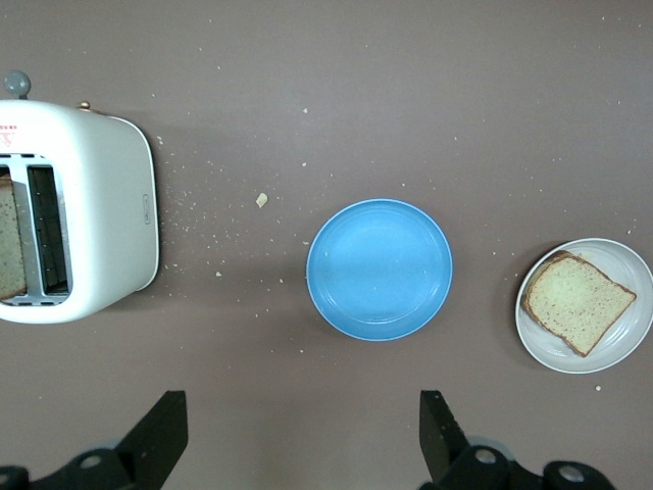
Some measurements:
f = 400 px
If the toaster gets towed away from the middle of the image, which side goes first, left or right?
Left.
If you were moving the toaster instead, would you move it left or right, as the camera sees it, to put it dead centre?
Right.
